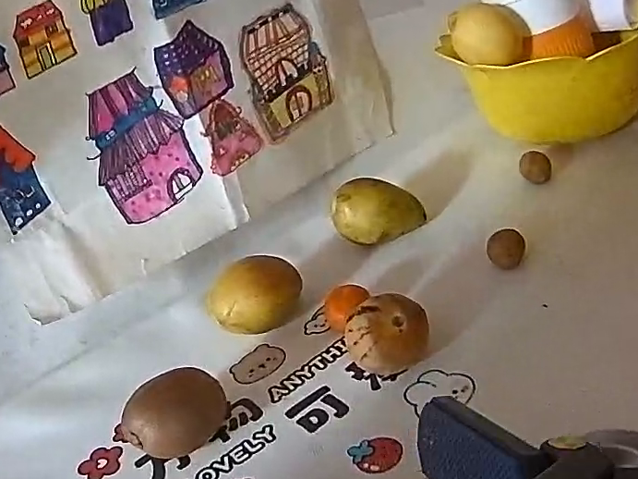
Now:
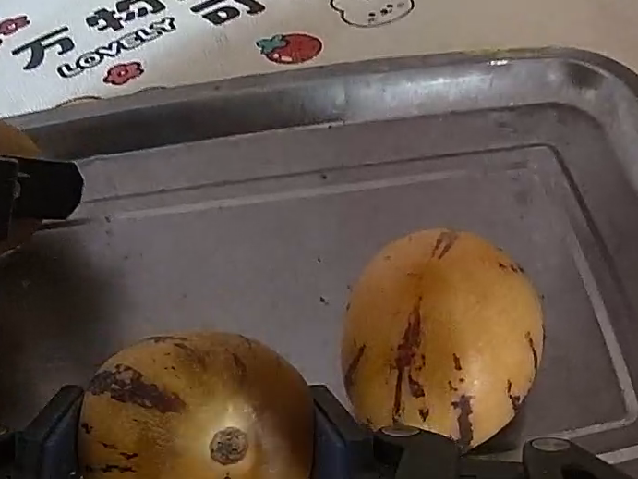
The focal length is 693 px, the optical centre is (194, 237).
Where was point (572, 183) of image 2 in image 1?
out of view
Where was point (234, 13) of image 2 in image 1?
[323, 417]
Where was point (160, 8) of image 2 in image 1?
[258, 414]
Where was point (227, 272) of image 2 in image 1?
out of view
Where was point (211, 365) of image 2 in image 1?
out of view
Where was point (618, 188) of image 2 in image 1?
out of view
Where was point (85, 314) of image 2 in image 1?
out of view
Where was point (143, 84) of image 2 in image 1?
out of view
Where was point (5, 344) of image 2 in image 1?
out of view
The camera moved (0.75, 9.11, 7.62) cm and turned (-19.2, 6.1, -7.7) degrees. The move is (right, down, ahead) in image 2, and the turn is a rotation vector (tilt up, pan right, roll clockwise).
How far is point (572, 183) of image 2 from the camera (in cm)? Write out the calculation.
Same point in image 1: out of view, so can't triangulate
Estimated depth ~ 21.3 cm
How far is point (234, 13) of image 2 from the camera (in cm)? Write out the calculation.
Same point in image 1: (323, 417)
Lens distortion: too large to triangulate
Estimated depth ~ 34.5 cm
